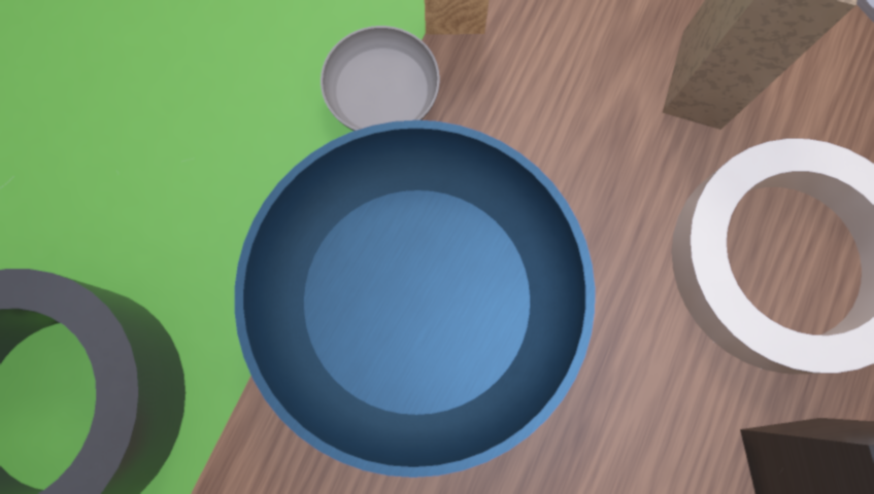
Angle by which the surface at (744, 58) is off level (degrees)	90
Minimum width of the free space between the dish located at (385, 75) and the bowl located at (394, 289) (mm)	12
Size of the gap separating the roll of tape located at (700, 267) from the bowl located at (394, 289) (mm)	50
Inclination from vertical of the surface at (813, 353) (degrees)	90
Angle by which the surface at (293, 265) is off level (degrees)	39
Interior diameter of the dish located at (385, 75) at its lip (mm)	57
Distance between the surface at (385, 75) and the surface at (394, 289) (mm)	112
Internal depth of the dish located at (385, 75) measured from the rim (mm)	11
